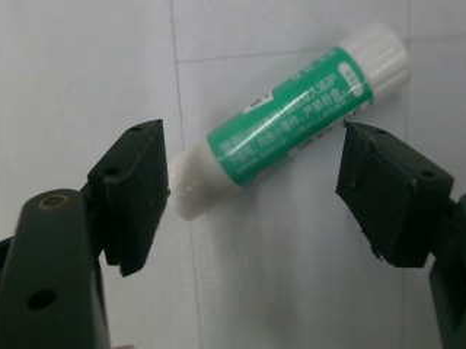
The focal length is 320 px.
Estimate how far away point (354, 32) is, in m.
0.122
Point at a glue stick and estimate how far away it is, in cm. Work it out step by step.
Location: (360, 71)
Opposite edges: (266, 93), (301, 147)
Size in pixels = √((301 - 266)² + (147 - 93)²) = 64 px
Actual size ≈ 2.3 cm
Distance from the camera = focal length × actual size / size in pixels = 320 × 2.3 / 64 = 11.5 cm
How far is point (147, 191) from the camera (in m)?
0.090
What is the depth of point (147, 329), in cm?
16.0
